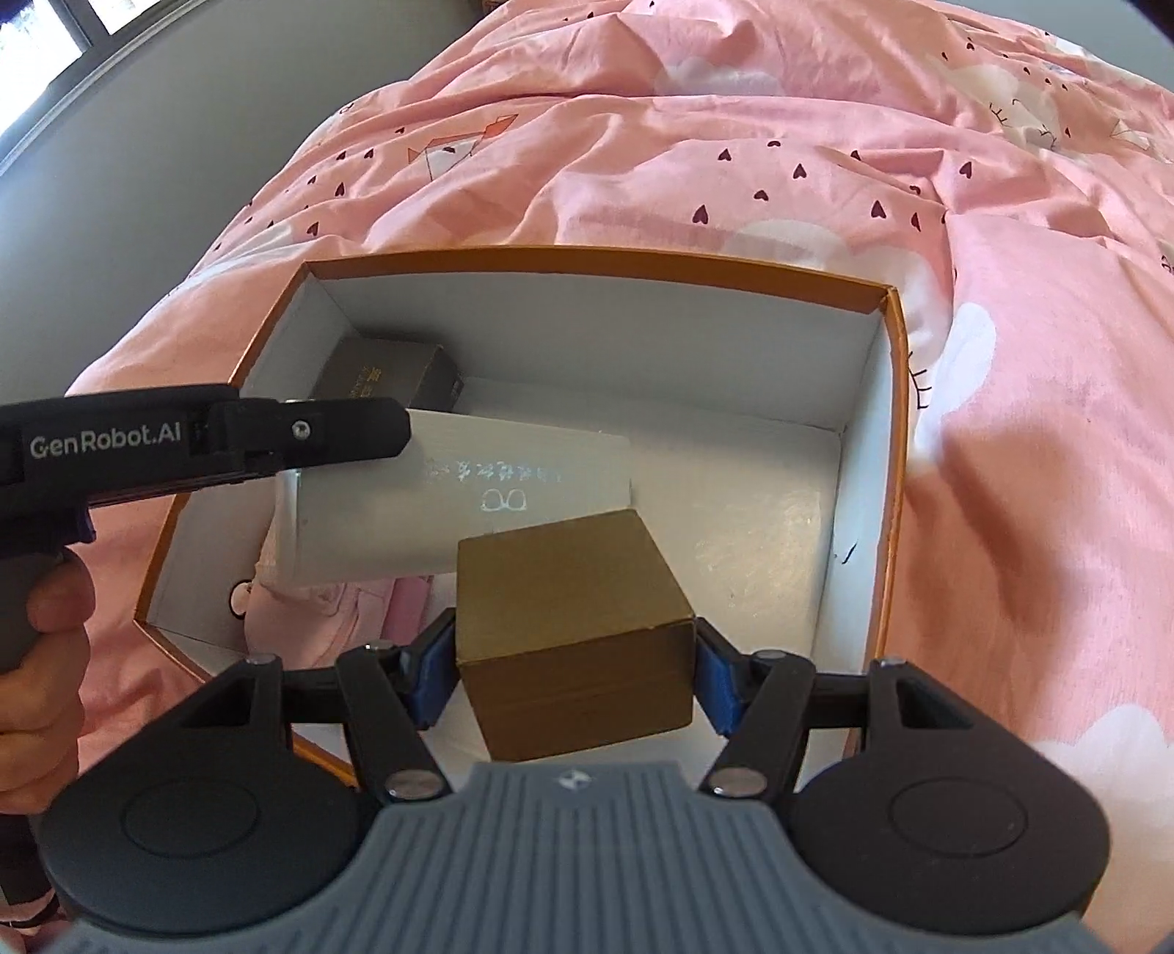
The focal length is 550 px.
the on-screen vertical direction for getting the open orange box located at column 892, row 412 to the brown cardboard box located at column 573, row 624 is down
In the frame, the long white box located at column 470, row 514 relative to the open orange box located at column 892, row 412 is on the left.
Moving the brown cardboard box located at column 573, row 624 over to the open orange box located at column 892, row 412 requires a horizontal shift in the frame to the right.
